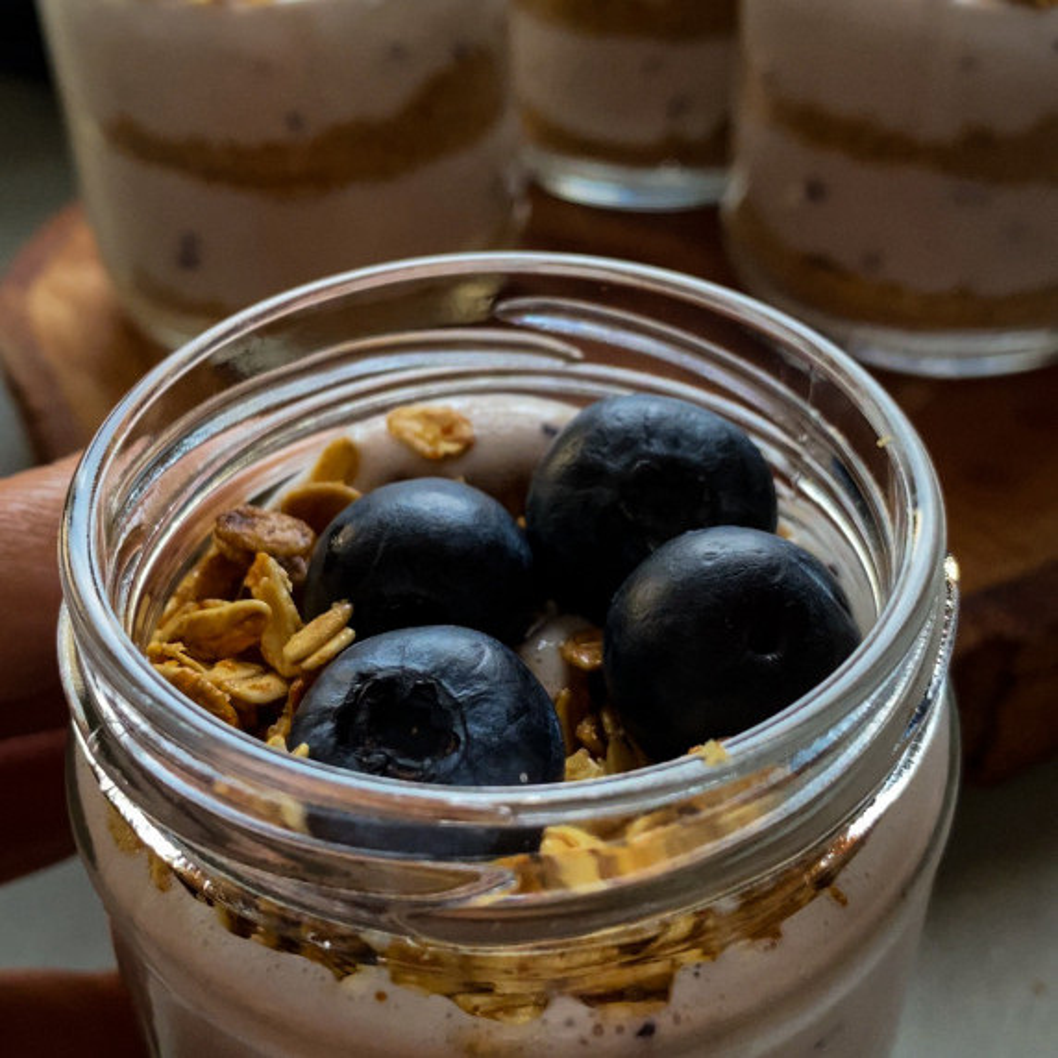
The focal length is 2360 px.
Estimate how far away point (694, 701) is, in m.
0.17
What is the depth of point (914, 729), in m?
0.17
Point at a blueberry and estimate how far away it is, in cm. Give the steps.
Location: (433, 711)
Endpoints: (304, 700), (559, 727)
Span in pixels = √((559 − 304)² + (727 − 700)²) = 256 px
Actual span ≈ 1.8 cm
Distance = focal length × actual span / span in pixels = 2360 × 1.8 / 256 = 16.6 cm
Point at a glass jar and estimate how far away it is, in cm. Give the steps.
Location: (629, 853)
Endpoints: (67, 639), (947, 787)
Span in pixels = √((947 − 67)² + (787 − 639)²) = 892 px
Actual span ≈ 6.4 cm
Distance = focal length × actual span / span in pixels = 2360 × 6.4 / 892 = 16.9 cm
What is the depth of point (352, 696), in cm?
16.5
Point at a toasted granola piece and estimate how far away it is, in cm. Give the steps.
Location: (278, 611)
Endpoints: (263, 552), (287, 677)
Span in pixels = √((287 − 263)² + (677 − 552)²) = 127 px
Actual span ≈ 1.0 cm
Distance = focal length × actual span / span in pixels = 2360 × 1.0 / 127 = 18.6 cm
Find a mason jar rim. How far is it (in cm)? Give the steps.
Location: (505, 799)
Endpoints: (69, 585), (942, 541)
Span in pixels = √((942 − 69)² + (585 − 541)²) = 874 px
Actual span ≈ 6.1 cm
Distance = focal length × actual span / span in pixels = 2360 × 6.1 / 874 = 16.5 cm
